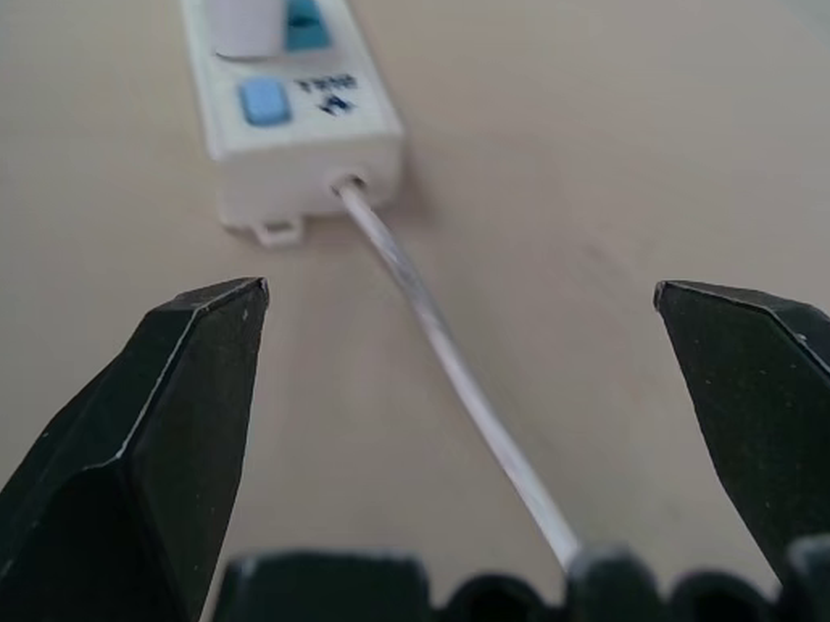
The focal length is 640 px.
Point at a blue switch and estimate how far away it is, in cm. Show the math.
Position in the image: (263, 95)
Edge pixels: (242, 106), (286, 97)
Apparent size = sqrt((286 - 242)^2 + (106 - 97)^2) = 45 px
Real size: about 1.4 cm
Depth = focal length * real size / apparent size = 640 * 1.4 / 45 = 19.9 cm
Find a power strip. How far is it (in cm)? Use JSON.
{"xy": [298, 123], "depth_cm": 20.1}
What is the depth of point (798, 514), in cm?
6.8
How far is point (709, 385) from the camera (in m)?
0.09
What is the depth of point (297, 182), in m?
0.21
